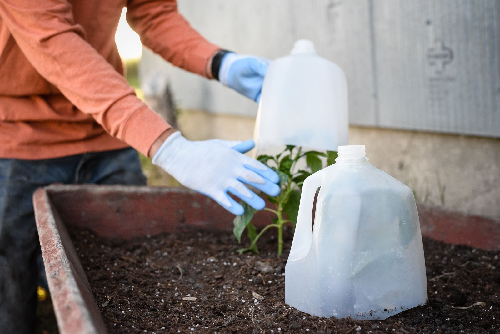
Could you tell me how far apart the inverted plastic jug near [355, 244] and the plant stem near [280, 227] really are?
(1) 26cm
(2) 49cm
1
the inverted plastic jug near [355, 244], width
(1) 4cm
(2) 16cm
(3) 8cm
2
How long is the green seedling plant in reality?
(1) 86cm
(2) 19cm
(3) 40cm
2
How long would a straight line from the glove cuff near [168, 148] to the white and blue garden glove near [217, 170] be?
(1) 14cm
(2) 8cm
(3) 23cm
2
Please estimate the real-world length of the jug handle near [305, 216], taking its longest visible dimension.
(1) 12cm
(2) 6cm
1
